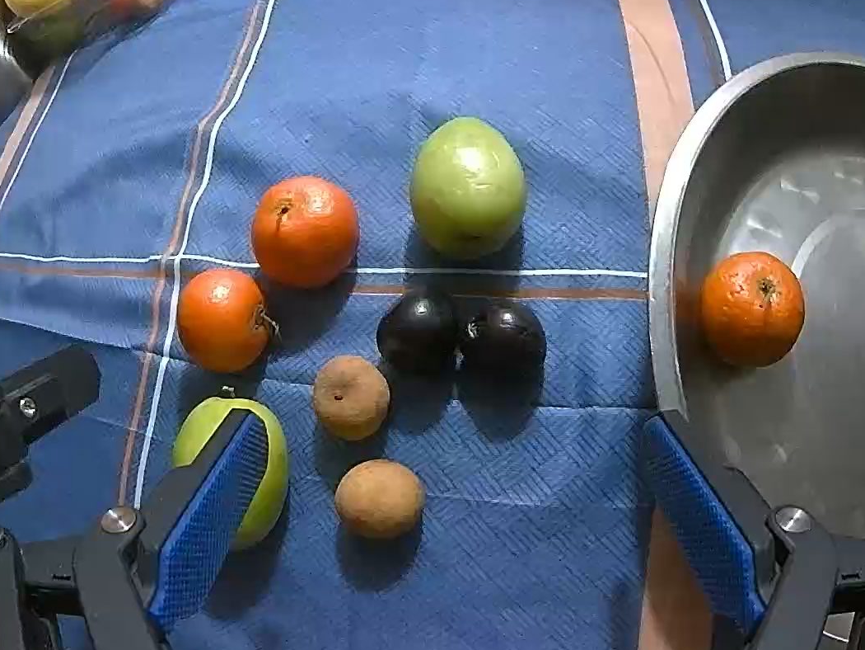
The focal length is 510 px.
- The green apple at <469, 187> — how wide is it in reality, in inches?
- I'd put it at 1.5 inches.
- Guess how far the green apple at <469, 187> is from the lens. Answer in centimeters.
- Roughly 15.1 centimeters from the viewpoint.
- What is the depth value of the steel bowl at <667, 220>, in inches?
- Approximately 5.5 inches.
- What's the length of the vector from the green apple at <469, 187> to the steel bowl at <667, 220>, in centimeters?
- 6.1 centimeters
